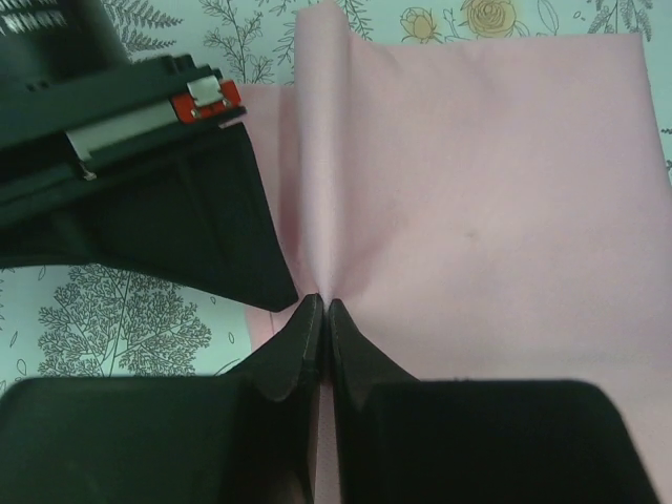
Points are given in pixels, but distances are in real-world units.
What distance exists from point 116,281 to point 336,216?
128 mm

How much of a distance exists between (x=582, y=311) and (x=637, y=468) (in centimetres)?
18.9

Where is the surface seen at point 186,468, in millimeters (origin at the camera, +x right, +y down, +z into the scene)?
(-10, 15, 29)

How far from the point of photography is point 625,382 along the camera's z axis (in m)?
0.18

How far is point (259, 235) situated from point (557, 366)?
14.8 cm

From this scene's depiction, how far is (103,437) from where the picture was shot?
0.03 meters

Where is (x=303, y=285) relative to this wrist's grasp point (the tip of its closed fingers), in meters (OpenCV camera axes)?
(-0.009, -0.005, 0.034)

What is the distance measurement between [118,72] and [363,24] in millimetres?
157

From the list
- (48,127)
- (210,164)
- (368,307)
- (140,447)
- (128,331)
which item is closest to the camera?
(140,447)

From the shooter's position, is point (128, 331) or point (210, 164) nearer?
point (210, 164)

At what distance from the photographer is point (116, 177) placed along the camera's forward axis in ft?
0.41

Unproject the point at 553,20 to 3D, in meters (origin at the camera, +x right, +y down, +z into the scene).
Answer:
(0.122, -0.127, 0.220)

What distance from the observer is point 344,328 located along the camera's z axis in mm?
108

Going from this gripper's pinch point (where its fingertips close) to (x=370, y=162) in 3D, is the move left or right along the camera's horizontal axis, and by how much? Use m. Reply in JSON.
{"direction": "right", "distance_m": 0.021}

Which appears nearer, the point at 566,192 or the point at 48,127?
the point at 48,127

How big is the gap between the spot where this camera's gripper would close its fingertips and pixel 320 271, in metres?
0.02

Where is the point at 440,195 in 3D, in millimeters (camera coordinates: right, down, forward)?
(54, -28, 195)

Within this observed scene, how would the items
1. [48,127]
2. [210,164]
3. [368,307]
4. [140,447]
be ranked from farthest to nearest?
1. [368,307]
2. [210,164]
3. [48,127]
4. [140,447]

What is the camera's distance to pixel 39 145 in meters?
0.11

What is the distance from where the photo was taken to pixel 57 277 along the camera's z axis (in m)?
0.21

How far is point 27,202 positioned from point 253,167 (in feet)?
0.22

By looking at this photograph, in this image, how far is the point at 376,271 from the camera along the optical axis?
0.609 feet

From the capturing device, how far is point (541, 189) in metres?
0.20

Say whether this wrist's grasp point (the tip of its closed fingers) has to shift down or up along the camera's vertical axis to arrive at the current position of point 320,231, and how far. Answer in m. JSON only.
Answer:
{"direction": "up", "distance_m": 0.027}

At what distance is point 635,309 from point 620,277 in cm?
1.6

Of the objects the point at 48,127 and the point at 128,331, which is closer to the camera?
the point at 48,127

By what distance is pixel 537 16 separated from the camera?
0.722 feet
